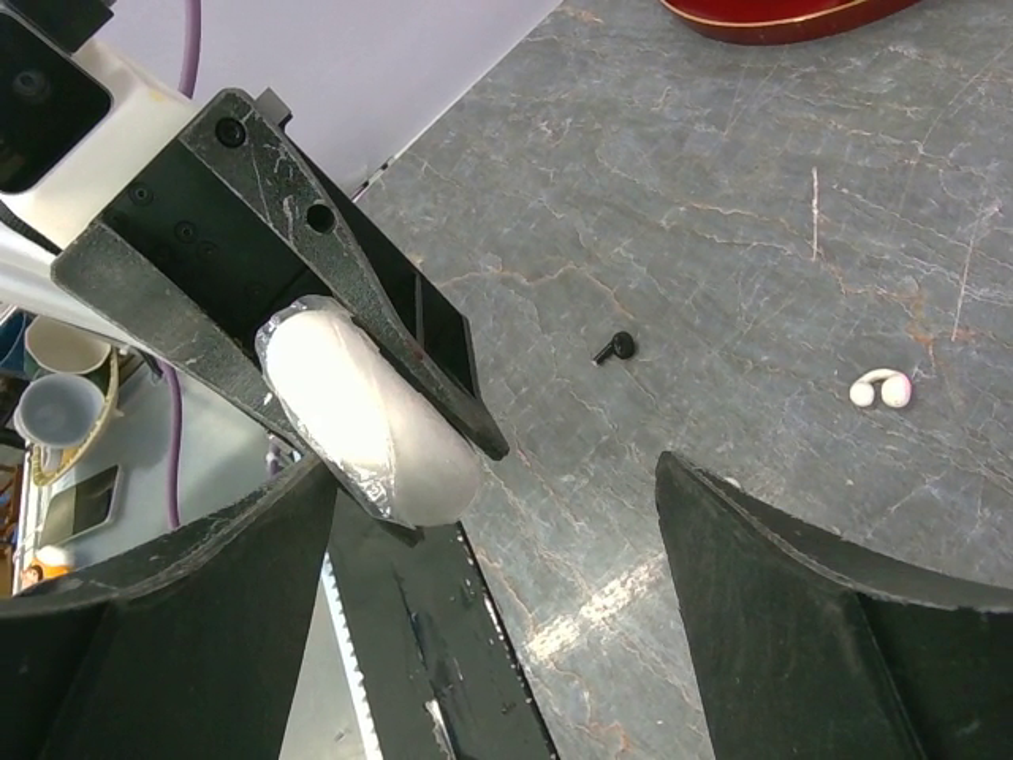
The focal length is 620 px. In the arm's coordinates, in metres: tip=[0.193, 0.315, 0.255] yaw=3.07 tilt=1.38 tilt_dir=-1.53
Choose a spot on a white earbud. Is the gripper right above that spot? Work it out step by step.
White earbud: at (895, 391)
Spot straight below the gripper: (495, 467)
Error right in the picture: about 0.105 m
Error up in the picture: about 0.090 m
Picture right, in the arm's axes = (cos(yaw), sin(yaw)) = (cos(3.07), sin(3.07)) = (-0.997, 0.072)
Picture up, in the arm's axes = (-sin(yaw), cos(yaw)) = (-0.072, -0.997)
Move = error right * picture right + error up * picture up = 0.105 * (-0.997, 0.072) + 0.090 * (-0.072, -0.997) = (-0.111, -0.082) m
Goal = tip + move = (0.193, 0.315) + (-0.111, -0.082) = (0.082, 0.233) m
Distance to move = sqrt((-0.111)^2 + (-0.082)^2) = 0.138 m
Lined up (within 0.02 m)? 0.138 >= 0.02, so no
